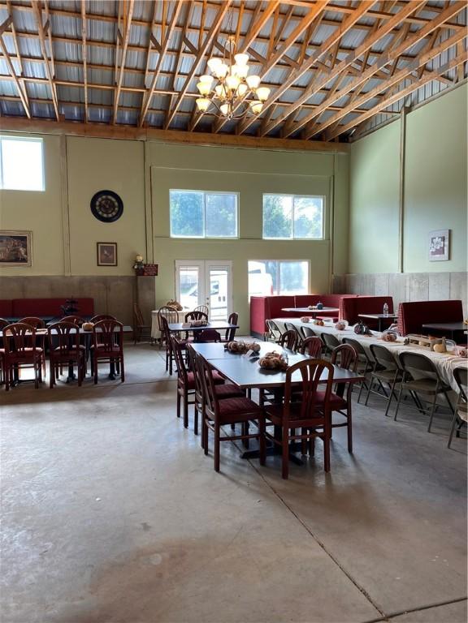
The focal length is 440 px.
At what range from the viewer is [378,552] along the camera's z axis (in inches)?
101

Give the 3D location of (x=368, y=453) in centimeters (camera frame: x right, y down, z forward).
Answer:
(123, 130, 399)

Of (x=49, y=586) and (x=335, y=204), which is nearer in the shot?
(x=49, y=586)

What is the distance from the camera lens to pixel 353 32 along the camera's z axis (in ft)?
29.2

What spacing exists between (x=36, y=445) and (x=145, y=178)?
29.3 ft

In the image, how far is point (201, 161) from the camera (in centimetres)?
1207

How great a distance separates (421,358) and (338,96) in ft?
23.5

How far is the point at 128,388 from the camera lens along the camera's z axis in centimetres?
645

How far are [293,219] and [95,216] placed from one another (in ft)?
18.5

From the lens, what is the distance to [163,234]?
469 inches

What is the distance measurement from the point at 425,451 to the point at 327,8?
6.44 meters

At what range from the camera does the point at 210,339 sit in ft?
24.0

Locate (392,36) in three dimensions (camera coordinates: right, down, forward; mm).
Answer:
(3282, -5728, 9094)

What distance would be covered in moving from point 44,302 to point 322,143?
8973mm

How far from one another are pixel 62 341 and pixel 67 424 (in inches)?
82.9

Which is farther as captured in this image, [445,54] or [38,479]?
[445,54]

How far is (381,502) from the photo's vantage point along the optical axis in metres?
3.13

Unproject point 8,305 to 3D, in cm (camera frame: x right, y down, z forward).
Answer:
(-554, -15, 1076)

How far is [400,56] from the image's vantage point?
9.52 metres

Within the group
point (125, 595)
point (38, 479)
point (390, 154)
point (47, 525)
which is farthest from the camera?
point (390, 154)

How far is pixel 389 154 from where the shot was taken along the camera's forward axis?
36.9 feet

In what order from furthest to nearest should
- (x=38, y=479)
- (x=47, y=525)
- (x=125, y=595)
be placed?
(x=38, y=479)
(x=47, y=525)
(x=125, y=595)
